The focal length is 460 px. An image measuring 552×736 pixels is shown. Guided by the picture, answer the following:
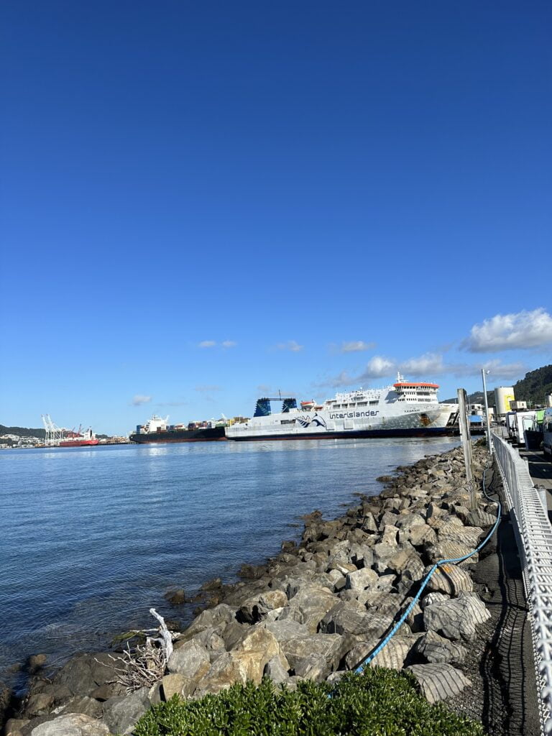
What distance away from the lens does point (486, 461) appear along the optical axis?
2336cm

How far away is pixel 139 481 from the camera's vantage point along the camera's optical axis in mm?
35344

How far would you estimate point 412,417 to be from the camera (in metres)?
71.1

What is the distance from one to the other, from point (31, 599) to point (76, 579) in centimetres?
128

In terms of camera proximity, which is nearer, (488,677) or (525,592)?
(488,677)

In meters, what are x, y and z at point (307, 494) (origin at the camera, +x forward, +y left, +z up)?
(24.70, -1.67, -6.73)

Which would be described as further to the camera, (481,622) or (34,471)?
(34,471)

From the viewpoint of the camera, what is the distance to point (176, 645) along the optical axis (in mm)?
6645

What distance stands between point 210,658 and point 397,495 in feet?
50.3

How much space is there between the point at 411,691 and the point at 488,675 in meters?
1.15

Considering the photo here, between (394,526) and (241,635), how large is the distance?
265 inches

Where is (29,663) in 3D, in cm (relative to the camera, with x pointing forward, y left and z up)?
(792, 421, -506)

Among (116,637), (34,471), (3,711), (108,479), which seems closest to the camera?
(3,711)

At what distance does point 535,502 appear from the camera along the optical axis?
260 inches

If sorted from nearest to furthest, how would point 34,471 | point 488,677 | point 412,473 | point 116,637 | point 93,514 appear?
point 488,677
point 116,637
point 93,514
point 412,473
point 34,471

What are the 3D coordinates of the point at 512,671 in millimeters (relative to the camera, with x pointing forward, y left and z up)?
(4305, -2202, -2824)

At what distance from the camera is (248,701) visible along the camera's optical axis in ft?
11.2

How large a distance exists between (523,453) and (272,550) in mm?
15907

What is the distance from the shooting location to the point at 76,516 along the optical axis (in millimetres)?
21141

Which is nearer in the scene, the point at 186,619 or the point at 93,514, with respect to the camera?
the point at 186,619

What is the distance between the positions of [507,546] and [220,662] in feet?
17.5

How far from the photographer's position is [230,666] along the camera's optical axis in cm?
491

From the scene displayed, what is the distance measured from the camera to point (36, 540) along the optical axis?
16875mm
